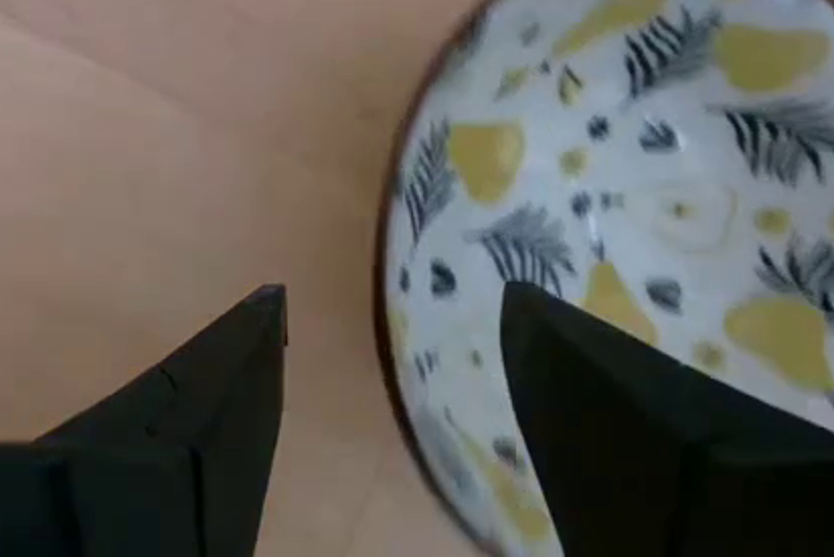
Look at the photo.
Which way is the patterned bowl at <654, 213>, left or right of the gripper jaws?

Hmm, right.

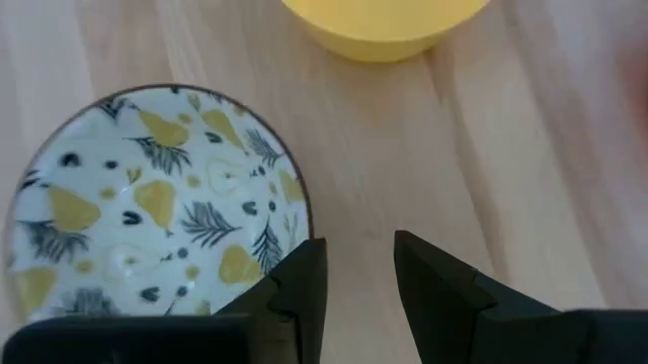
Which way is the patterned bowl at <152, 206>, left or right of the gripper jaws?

Hmm, left.

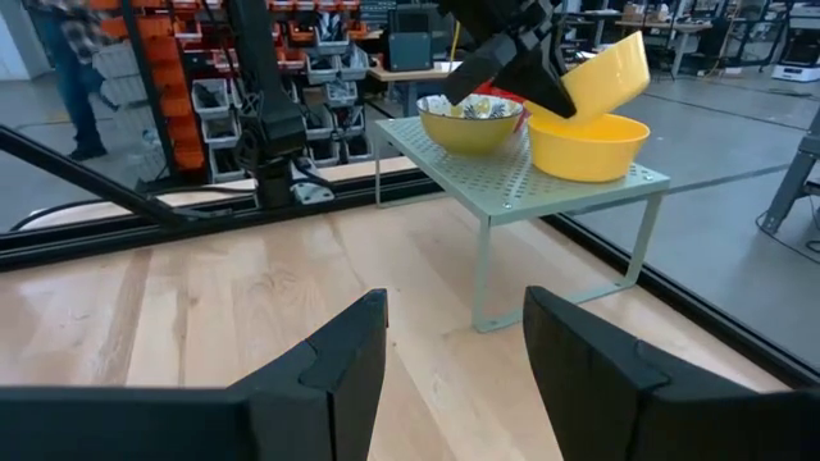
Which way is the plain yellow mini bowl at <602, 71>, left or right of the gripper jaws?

Hmm, right.

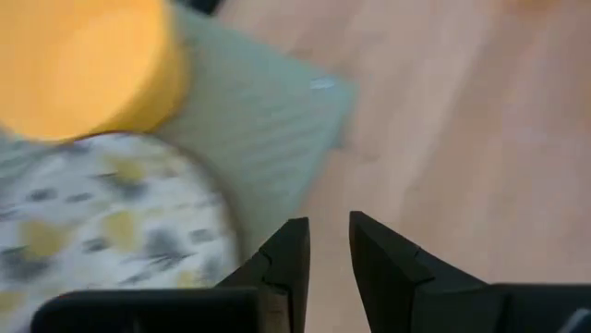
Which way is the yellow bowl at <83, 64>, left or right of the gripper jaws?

Hmm, left.

